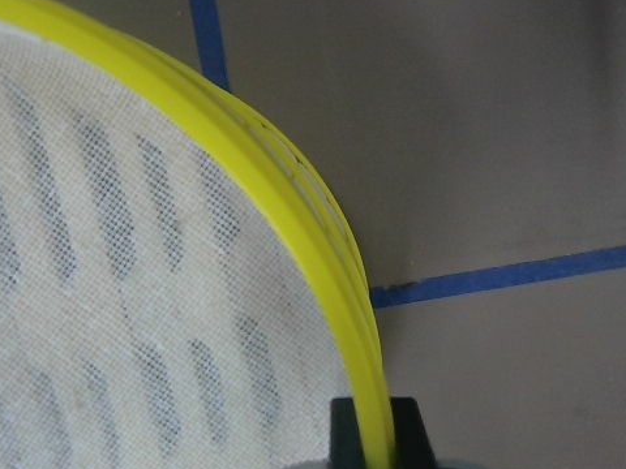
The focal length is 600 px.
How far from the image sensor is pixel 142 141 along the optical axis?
0.14m

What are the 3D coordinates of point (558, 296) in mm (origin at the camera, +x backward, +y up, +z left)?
(-260, -27, -107)

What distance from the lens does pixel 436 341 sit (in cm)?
26.4

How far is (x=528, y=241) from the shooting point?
0.831ft

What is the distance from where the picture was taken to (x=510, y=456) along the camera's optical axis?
28.0 centimetres

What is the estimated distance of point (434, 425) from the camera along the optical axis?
0.901ft

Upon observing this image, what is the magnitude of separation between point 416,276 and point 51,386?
14.8 centimetres

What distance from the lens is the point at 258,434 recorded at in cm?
16.4

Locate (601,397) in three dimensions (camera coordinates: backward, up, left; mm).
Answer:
(-274, -75, -132)

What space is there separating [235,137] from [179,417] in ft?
0.28

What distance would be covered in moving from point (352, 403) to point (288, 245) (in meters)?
0.06

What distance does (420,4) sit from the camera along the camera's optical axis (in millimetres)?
227

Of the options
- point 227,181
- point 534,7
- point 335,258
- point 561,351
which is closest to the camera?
point 335,258

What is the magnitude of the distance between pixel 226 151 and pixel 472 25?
15.2cm

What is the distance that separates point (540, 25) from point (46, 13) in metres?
0.19

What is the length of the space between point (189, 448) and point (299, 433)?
0.102 feet

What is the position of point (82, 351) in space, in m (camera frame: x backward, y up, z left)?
(-0.162, -0.031, 0.061)

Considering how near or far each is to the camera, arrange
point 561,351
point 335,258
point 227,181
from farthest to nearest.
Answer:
point 561,351
point 227,181
point 335,258

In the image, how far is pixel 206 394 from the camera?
0.16 m

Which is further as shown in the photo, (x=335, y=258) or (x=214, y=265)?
(x=214, y=265)

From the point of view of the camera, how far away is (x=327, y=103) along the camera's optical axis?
236 millimetres

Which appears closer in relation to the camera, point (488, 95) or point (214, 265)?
point (214, 265)

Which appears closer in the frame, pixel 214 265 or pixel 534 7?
pixel 214 265
